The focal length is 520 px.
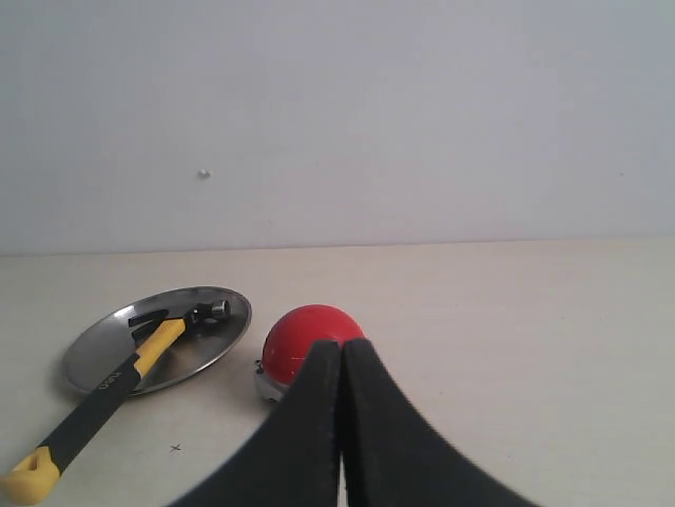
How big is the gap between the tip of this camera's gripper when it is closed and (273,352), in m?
0.322

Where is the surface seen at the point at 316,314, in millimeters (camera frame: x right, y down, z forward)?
(-16, 68, 439)

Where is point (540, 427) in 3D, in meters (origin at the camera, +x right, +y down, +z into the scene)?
(0.152, 0.144, 0.391)

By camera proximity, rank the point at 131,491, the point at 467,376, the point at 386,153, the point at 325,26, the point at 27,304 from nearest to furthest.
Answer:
the point at 131,491 → the point at 467,376 → the point at 325,26 → the point at 386,153 → the point at 27,304

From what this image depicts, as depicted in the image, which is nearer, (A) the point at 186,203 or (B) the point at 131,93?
(B) the point at 131,93

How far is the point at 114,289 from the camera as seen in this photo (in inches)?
30.43

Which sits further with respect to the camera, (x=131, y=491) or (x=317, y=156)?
(x=317, y=156)

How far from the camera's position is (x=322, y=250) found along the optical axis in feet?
2.556

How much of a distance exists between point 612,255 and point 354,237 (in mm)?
336

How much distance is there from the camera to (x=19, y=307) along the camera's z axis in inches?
30.14

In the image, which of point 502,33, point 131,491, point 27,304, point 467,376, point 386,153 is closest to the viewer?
point 131,491

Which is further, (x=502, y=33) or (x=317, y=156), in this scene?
(x=317, y=156)

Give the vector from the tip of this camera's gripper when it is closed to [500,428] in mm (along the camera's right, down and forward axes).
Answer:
(123, 113, 276)

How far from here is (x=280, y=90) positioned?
70.3cm

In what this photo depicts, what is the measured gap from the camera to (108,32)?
740 millimetres

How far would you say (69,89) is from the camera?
0.802m

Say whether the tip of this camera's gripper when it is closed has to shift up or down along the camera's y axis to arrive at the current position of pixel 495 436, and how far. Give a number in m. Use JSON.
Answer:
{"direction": "down", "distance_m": 0.117}

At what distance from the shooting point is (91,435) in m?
0.397

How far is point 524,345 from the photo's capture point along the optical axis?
485mm

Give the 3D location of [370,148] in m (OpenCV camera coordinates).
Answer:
(0.047, -0.115, 0.702)

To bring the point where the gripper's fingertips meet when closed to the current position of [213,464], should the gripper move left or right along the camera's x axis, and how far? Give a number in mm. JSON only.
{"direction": "left", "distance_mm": 98}

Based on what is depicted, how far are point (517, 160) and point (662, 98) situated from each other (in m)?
0.163

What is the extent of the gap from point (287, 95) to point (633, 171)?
0.440m

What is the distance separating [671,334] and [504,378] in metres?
0.160

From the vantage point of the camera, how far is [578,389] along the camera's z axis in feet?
1.387

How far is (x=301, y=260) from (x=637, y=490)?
0.508 metres

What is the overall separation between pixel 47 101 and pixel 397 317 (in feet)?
2.131
